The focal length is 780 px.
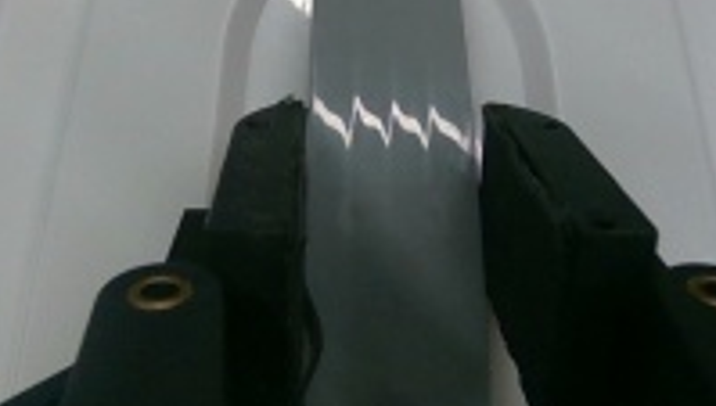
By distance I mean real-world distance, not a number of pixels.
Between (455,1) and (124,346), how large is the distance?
2.95 inches

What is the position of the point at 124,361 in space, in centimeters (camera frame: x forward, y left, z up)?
(6.0, 1.8, -1.2)

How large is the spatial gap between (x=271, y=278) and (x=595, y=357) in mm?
31

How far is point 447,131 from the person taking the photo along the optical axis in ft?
0.329

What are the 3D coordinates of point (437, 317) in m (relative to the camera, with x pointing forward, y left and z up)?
(0.092, -0.009, -0.013)

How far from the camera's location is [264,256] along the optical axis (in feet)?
0.238

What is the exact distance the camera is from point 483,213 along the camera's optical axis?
0.313ft

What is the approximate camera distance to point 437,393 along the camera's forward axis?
8.9 cm

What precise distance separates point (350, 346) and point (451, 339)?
0.038ft

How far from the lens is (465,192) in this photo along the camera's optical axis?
9.8 cm

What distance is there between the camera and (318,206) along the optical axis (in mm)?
95

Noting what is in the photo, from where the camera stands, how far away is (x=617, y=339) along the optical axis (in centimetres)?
7.6

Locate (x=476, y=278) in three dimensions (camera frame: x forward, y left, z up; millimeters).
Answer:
(94, -14, -9)

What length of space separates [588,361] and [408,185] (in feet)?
0.102

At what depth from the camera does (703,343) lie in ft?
0.209

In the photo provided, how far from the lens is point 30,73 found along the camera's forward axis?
4.68 inches
